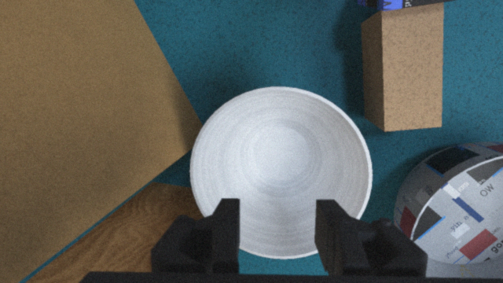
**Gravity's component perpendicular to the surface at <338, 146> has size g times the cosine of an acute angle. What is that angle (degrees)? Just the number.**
60

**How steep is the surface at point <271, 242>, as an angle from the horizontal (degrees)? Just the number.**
63

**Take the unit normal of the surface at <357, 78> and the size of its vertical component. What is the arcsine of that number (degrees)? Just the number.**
90

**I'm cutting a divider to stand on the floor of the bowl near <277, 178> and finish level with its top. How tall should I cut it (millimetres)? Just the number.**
74

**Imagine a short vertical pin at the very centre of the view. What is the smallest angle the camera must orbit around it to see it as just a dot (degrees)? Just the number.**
15

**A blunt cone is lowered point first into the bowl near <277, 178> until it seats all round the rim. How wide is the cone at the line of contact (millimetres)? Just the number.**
144

